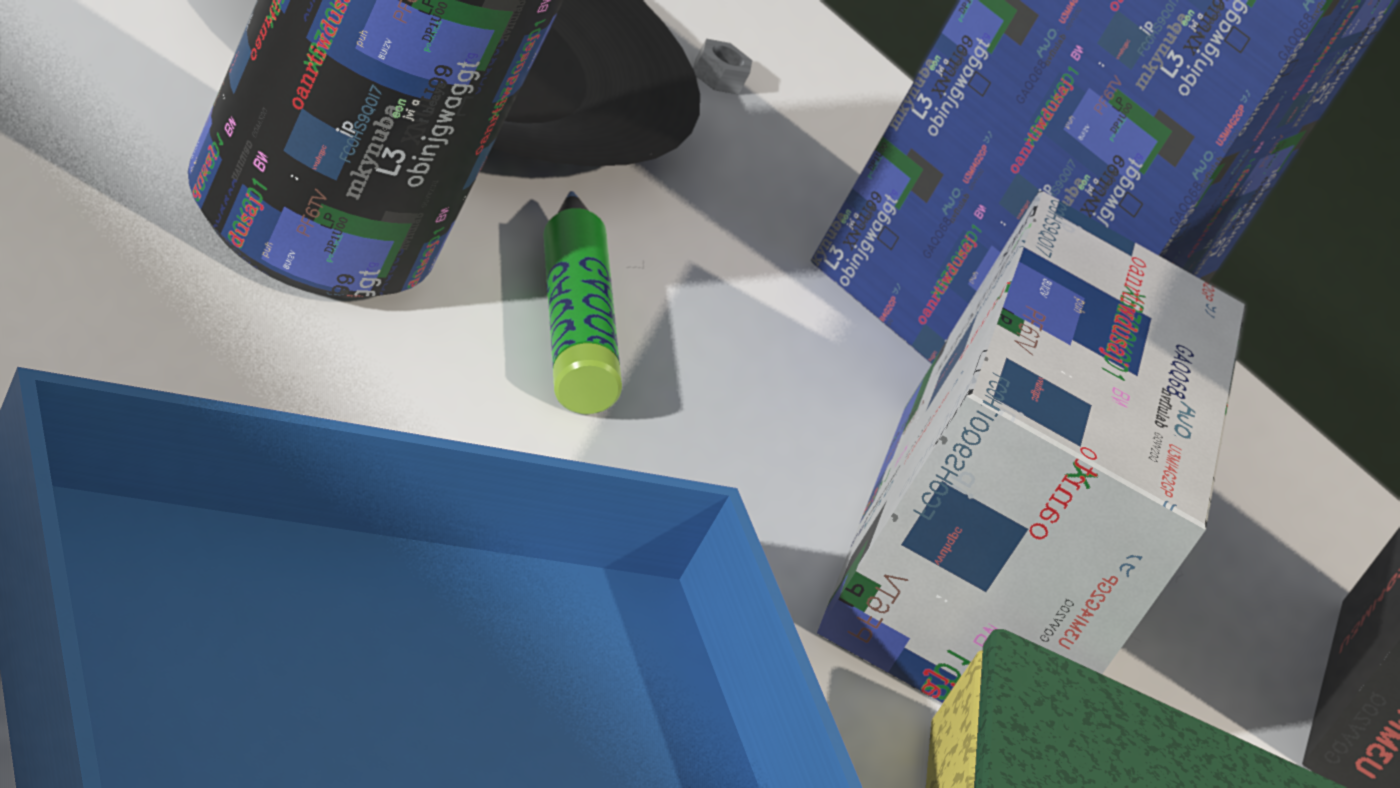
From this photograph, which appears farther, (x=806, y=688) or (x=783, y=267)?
(x=783, y=267)

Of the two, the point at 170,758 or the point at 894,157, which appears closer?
the point at 170,758

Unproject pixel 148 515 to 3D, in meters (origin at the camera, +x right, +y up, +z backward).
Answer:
(-0.116, -0.026, -0.600)

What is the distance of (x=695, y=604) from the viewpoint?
2.158 feet

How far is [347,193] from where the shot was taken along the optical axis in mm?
673

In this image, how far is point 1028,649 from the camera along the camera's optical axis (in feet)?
2.142

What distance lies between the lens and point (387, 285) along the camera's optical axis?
0.696 m

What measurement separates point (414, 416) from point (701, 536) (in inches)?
2.97

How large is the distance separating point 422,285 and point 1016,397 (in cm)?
16.3

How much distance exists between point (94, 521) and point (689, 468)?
171mm

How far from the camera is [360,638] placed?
0.600 m

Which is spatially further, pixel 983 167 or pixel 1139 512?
pixel 983 167

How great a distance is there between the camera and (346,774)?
56.6cm

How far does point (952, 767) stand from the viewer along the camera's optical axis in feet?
2.080

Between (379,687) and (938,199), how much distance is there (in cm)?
26.5

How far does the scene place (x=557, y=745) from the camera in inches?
23.67

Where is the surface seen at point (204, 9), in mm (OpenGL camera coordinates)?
(-136, 105, -779)
